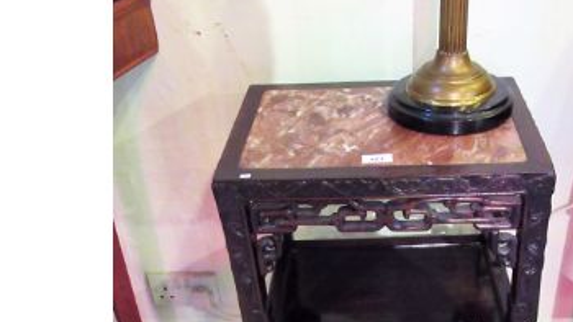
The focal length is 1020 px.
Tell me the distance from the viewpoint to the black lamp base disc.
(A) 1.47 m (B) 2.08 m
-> A
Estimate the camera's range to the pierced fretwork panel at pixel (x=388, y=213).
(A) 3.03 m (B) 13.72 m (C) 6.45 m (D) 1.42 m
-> D
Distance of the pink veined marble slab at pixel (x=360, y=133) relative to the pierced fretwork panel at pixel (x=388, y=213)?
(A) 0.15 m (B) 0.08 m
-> A
